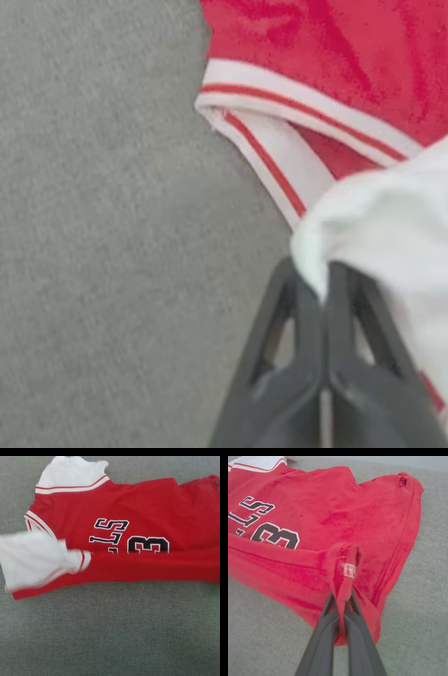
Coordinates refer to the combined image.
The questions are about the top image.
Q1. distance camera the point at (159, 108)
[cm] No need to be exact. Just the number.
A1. 27

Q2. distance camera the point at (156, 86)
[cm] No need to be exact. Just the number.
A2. 28

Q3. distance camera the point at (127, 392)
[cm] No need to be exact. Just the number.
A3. 25

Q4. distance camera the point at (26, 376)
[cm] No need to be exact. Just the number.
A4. 25

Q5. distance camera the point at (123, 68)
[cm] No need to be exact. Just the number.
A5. 28

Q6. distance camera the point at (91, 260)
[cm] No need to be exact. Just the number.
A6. 26

